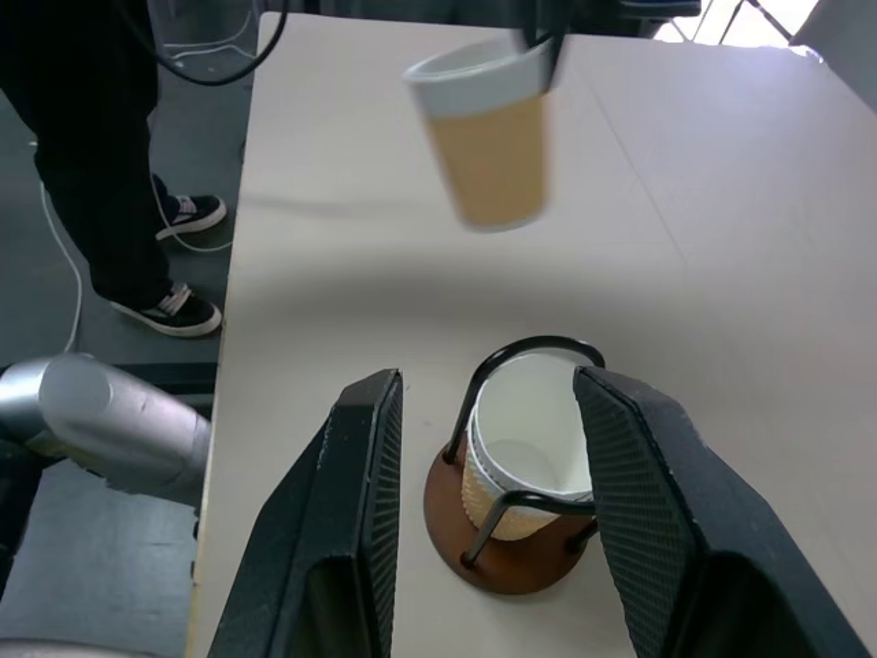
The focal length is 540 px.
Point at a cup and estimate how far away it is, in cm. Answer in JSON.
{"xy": [480, 95], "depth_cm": 23.8}
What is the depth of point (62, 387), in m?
0.396
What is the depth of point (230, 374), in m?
0.371
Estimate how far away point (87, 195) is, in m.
1.021
